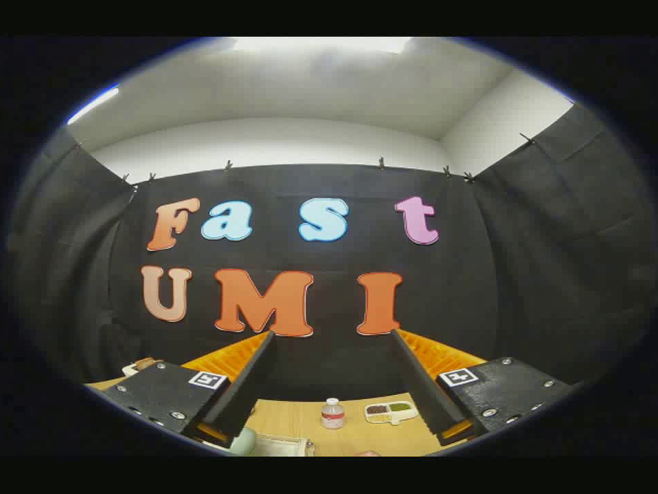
The distance of the counter @ (293, 419) from the spot at pixel (493, 221) is about 1385 millimeters.
The z-distance from the camera to the counter @ (293, 419) is 524 millimeters.
The estimated depth of the spot at pixel (236, 221) from the camera is 903 millimeters.
Seen from the camera, the spot at pixel (236, 156) lies at a depth of 1505 millimeters.
The distance between the lens and the spot at pixel (149, 282) is 771 millimeters.
The depth of the spot at pixel (493, 221) is 982 millimeters.
The camera sees the spot at pixel (447, 157) at a depth of 1965 millimeters.
